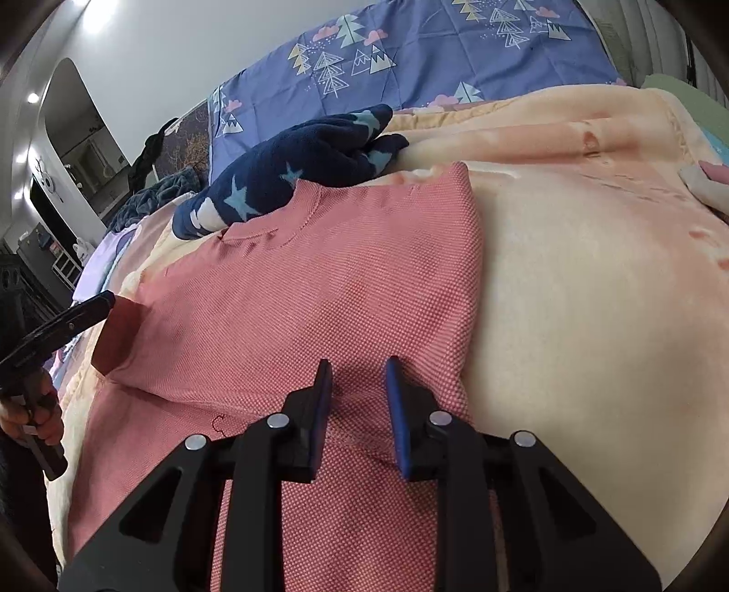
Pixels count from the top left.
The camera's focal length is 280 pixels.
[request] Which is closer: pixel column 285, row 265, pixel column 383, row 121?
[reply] Pixel column 285, row 265 is nearer the lens.
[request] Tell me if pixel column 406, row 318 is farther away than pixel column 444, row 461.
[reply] yes
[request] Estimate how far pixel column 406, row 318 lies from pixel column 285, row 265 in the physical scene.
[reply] It's about 10.3cm.
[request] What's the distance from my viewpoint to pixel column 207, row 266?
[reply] Estimated at 24.1cm.
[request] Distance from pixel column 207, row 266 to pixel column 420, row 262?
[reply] Just about 20.7cm.
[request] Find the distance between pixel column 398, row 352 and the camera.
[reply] Close to 11.6cm.
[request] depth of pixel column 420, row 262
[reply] I'd say 13.5cm.
